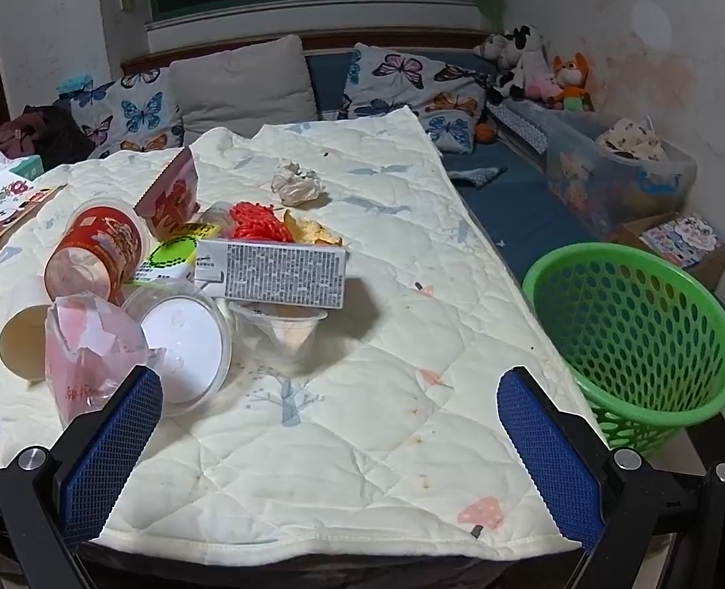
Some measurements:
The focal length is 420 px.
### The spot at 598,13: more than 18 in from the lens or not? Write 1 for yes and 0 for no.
1

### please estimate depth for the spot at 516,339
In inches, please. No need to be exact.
12 in.

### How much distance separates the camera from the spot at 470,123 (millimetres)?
1546 mm.

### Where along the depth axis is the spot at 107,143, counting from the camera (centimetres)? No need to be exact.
152 cm.

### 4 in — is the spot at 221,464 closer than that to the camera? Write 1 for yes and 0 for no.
0

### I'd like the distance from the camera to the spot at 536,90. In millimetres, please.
1380 mm.

